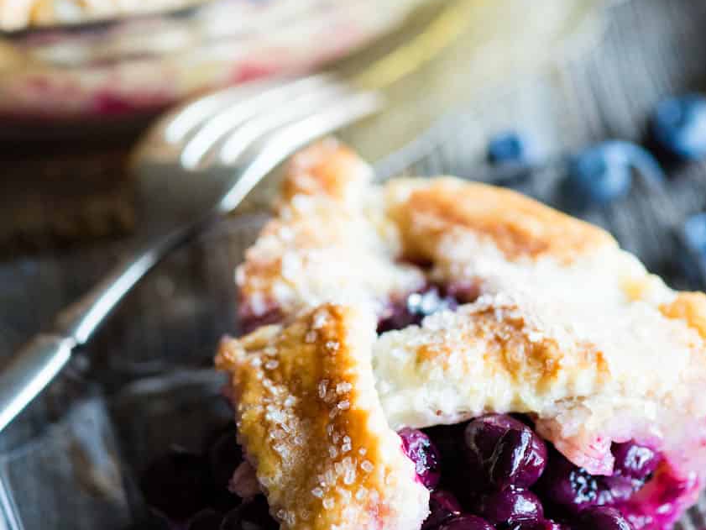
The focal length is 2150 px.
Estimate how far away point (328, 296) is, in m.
0.318
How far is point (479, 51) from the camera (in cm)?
40.2
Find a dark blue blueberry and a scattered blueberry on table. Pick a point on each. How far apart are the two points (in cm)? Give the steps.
Dark blue blueberry: at (606, 172), depth ≈ 36.4 cm
Scattered blueberry on table: at (685, 128), depth ≈ 39.2 cm
Gap in the image plane ≈ 1.9 cm
Depth gap = 39.2 − 36.4 = 2.8 cm
Straight-line distance = √(gap in the image plane² + depth gap²) = √(1.9² + 2.8²) = 3.4 cm
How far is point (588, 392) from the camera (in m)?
0.300
